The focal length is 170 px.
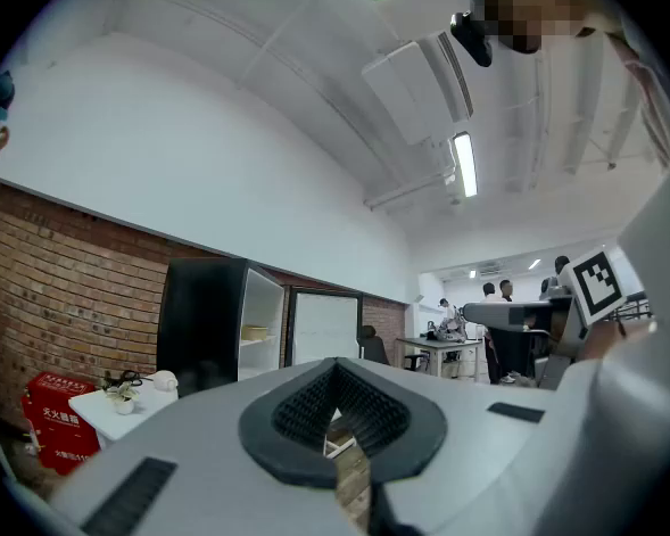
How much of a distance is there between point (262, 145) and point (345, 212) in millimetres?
1212

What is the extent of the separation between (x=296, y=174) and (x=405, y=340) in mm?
2984

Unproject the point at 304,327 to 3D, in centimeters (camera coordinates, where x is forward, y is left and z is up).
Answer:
(83.1, 15.4, -30.0)

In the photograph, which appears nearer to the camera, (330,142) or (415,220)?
(330,142)

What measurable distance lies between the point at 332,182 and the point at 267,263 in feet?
4.51

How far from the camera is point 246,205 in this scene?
116.0 centimetres

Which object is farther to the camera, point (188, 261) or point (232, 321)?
point (188, 261)

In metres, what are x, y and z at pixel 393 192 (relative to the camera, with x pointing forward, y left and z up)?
(2.337, -0.854, 1.104)

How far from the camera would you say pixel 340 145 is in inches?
77.21

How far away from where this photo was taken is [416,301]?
3.42m

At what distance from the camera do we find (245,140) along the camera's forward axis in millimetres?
1169

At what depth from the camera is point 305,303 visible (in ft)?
2.83

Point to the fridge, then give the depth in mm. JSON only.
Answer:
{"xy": [211, 324], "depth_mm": 427}

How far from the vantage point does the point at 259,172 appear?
126.9 centimetres

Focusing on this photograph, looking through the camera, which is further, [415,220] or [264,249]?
[415,220]

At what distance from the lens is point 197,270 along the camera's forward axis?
471 millimetres

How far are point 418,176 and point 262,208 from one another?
8.454 ft

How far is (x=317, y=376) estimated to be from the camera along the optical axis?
0.09 metres
